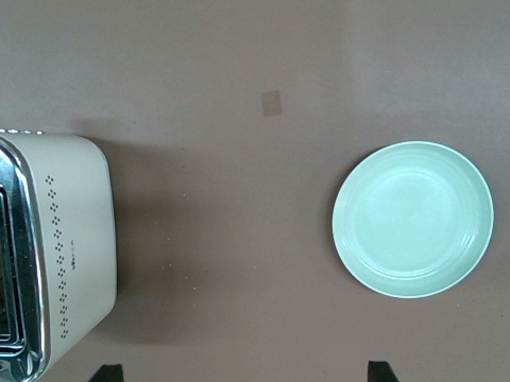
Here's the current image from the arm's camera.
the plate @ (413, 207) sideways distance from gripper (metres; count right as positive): 0.188
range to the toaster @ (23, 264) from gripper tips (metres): 0.300
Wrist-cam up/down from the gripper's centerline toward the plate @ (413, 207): up
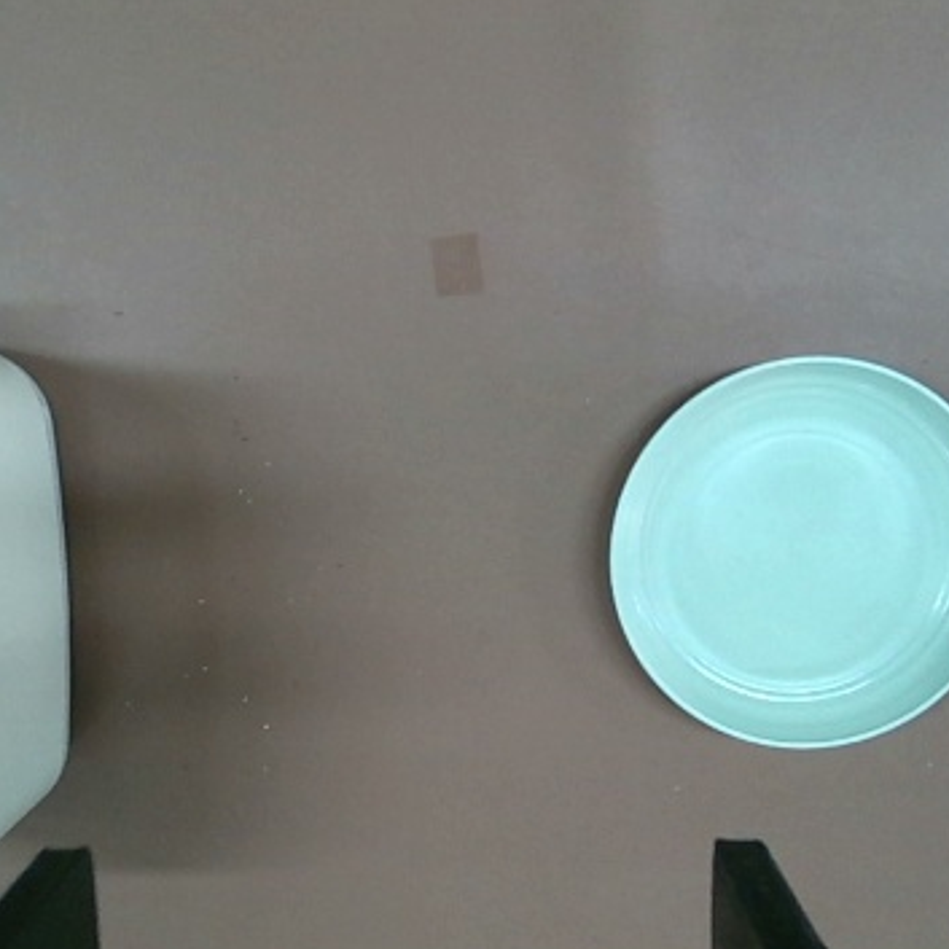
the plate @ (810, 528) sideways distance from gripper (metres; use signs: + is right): 0.181
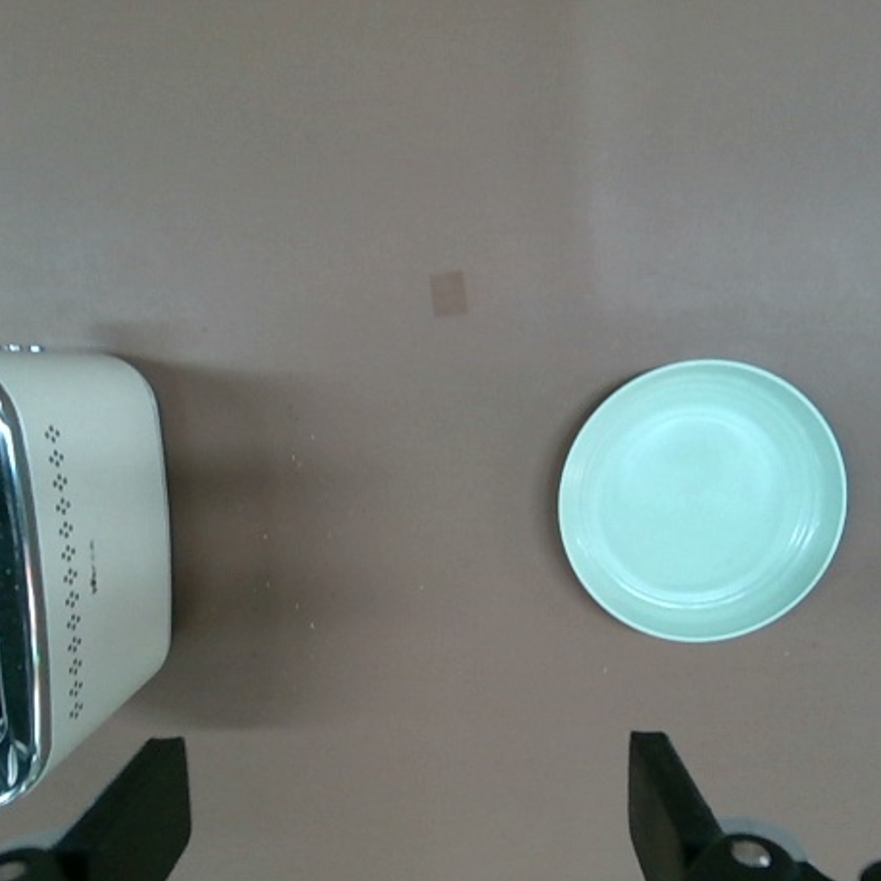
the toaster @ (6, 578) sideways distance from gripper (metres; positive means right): -0.219
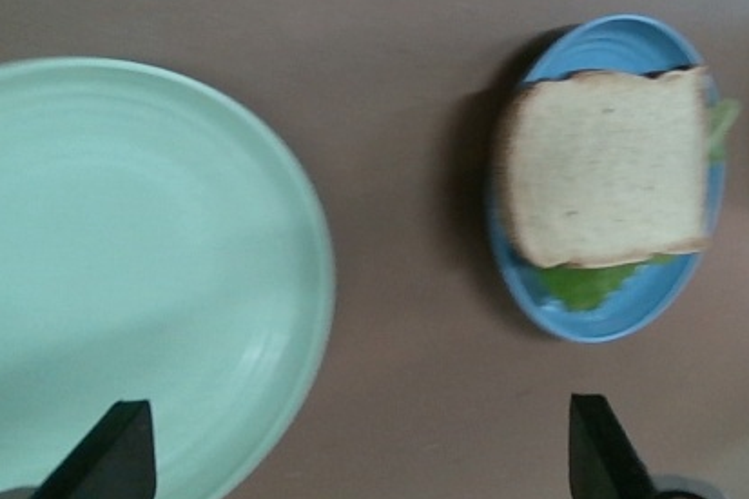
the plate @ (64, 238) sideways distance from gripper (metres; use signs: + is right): -0.127
